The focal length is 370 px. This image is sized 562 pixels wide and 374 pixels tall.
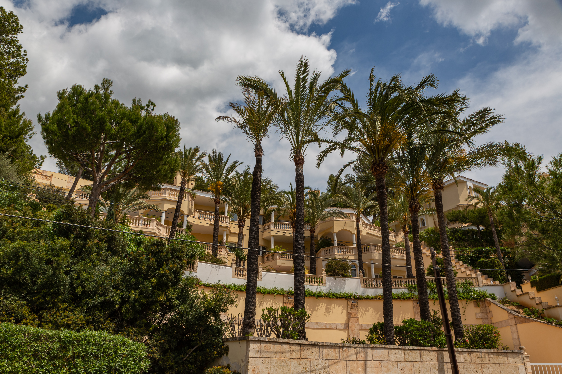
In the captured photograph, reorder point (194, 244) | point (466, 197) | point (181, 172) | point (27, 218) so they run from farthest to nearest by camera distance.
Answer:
point (466, 197), point (181, 172), point (194, 244), point (27, 218)

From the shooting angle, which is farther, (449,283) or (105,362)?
(449,283)

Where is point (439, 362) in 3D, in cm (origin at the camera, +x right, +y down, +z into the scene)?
(562, 626, 1309)

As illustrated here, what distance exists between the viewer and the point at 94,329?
492 inches

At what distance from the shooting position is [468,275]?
25344 millimetres

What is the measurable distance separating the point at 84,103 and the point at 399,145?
16.9 meters

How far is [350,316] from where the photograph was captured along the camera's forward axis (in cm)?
2142

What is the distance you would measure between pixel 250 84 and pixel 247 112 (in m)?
1.30

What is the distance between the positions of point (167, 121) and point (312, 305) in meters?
14.0

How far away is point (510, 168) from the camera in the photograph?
16.0 meters

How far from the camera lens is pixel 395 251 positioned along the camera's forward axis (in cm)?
3241

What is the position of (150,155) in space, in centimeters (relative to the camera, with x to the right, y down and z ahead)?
(-773, -188, 2191)

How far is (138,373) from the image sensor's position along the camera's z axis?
10984 mm

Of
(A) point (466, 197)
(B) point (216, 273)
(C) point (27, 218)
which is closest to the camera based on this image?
(C) point (27, 218)

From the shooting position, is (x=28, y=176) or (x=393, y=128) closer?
(x=393, y=128)

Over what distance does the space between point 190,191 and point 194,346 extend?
21511 millimetres

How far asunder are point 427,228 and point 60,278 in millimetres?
36778

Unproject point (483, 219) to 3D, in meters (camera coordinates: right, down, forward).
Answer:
(20.31, 3.27, 36.97)

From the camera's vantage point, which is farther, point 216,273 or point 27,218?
point 216,273

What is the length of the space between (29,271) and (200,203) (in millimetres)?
25288

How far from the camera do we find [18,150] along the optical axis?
2345cm

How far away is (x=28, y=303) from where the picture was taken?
12.4 m

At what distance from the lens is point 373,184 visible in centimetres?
3034
